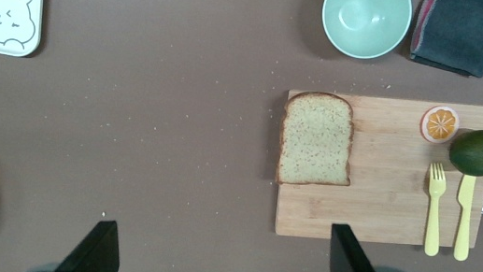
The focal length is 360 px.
Along the approach direction, how far is the smaller bread slice at (x=317, y=127) past the fingertips? 36.7 centimetres.
From the camera's perspective on the wrist, up or down to point at the blue bowl at (x=366, y=10)? Up.
find the forward offset of the blue bowl at (x=366, y=10) from the fingertips along the approach axis 37.0 centimetres.
Before grasping the smaller bread slice at (x=317, y=127), should you move the gripper right? Yes or no? Yes.
